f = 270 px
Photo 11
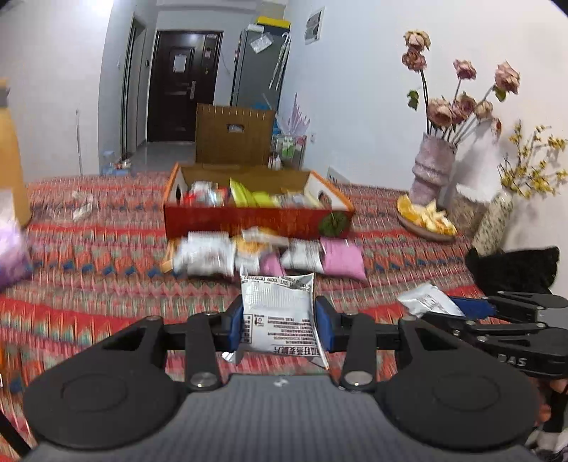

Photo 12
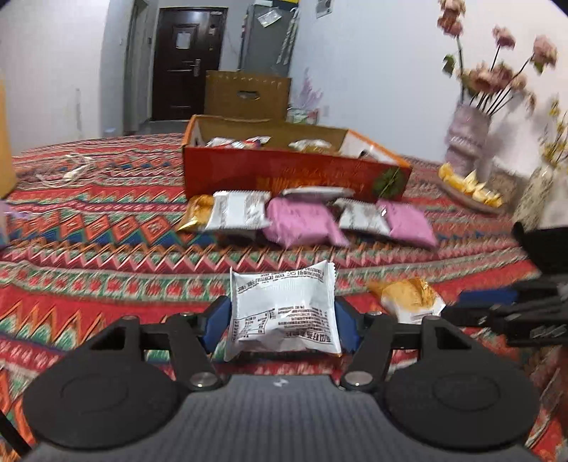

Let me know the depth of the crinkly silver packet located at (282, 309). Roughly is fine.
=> 141 millimeters
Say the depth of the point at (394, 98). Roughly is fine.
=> 1112 millimeters
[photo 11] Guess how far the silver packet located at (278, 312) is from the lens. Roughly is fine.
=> 135 millimeters
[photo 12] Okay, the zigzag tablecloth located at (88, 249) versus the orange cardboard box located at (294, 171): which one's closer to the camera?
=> the zigzag tablecloth
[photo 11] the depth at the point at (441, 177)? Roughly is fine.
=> 711 millimeters
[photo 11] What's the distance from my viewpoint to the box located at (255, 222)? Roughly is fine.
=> 427 millimeters
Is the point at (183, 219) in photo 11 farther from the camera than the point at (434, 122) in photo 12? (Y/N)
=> N
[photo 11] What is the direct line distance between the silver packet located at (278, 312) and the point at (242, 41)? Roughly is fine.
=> 3214 millimeters
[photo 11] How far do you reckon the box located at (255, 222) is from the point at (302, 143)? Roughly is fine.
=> 1881 millimeters
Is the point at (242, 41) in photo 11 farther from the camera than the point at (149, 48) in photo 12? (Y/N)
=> N
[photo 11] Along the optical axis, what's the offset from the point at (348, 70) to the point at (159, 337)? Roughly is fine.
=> -1337 millimeters
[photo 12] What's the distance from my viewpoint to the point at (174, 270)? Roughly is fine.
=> 211 millimeters
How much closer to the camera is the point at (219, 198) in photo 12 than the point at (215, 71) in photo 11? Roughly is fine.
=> 3618 millimeters
